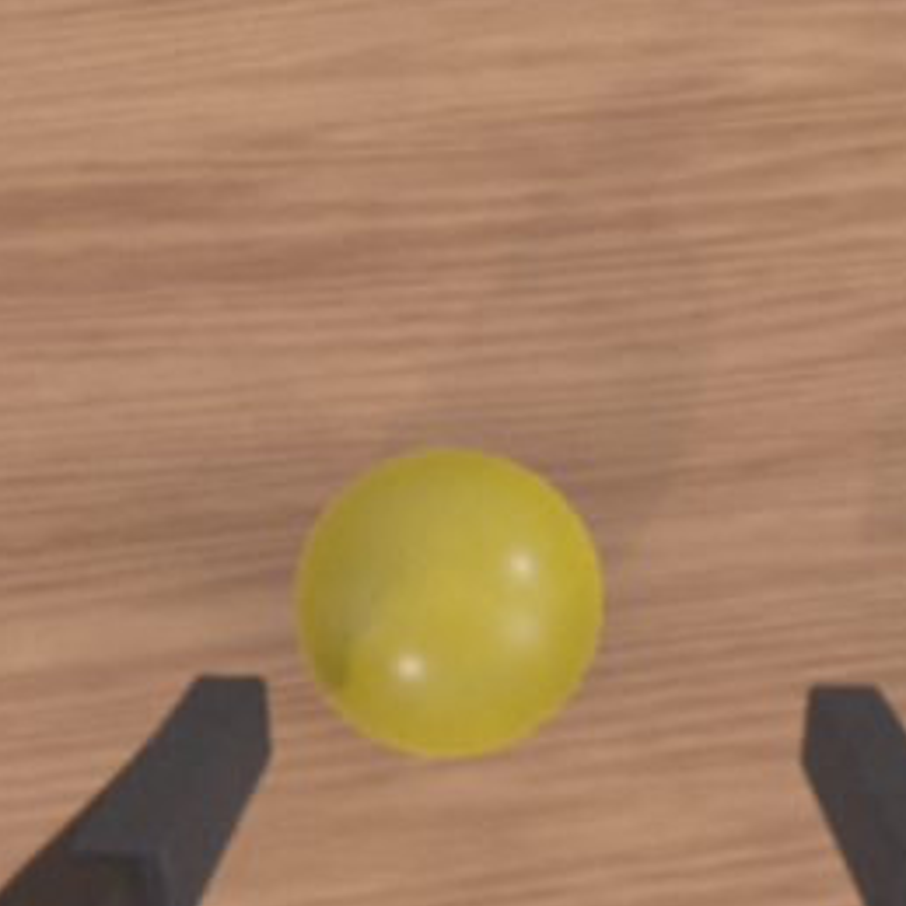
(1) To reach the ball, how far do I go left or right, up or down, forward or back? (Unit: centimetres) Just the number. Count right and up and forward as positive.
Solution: (-1.0, 2.1, -0.8)
